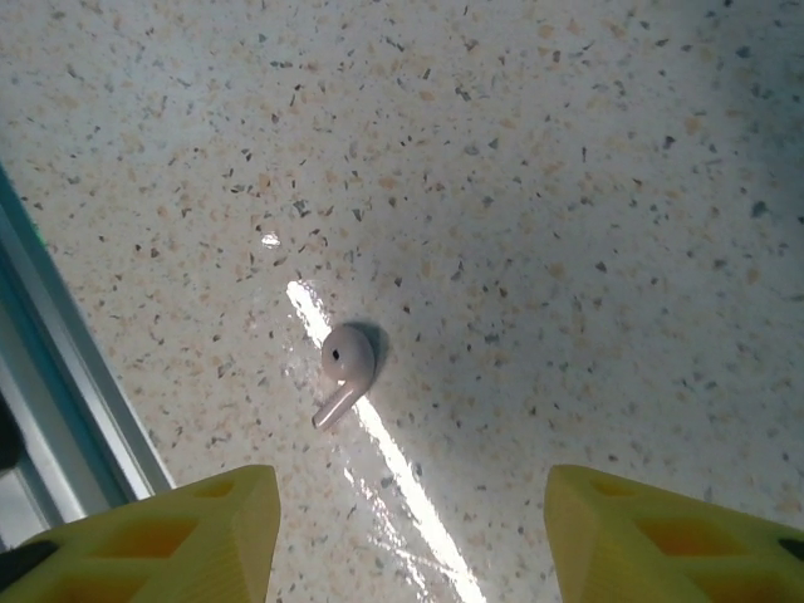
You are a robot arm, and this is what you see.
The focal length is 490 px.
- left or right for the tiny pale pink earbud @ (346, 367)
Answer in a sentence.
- For alignment with the tiny pale pink earbud @ (346, 367), the direction of travel is left.
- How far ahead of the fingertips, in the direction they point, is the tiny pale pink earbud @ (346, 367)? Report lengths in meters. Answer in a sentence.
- For the fingertips to be even with the tiny pale pink earbud @ (346, 367), the arm must advance 0.050 meters.
